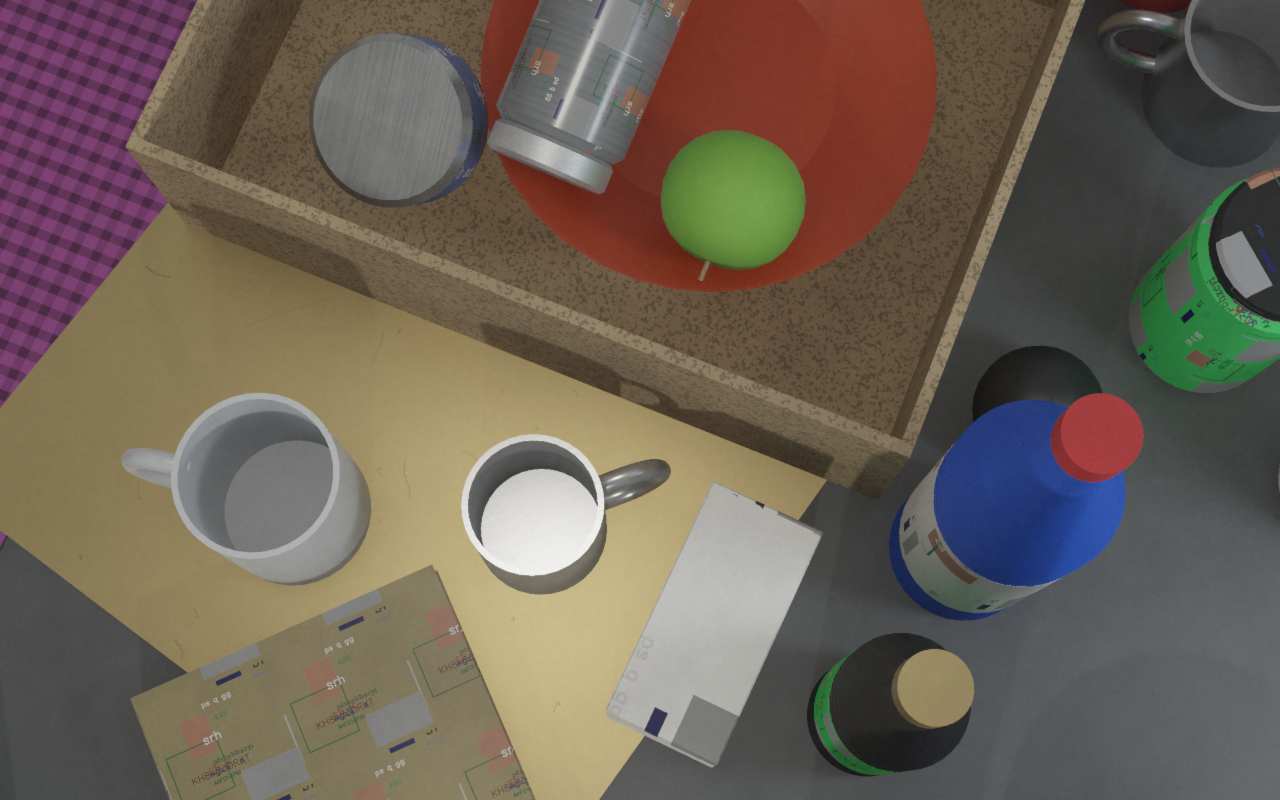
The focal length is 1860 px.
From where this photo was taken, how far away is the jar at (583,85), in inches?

Approximately 34.2 inches

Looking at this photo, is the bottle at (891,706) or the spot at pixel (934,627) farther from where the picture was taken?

The spot at pixel (934,627)

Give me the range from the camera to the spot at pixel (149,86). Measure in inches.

Approximately 78.9 inches

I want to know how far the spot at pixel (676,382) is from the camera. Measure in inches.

Approximately 35.4 inches

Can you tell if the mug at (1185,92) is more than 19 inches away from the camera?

Yes

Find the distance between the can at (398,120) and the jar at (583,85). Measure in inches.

Approximately 4.0 inches

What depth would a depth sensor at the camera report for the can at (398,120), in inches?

Approximately 35.8 inches

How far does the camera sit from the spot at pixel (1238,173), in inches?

Approximately 39.9 inches

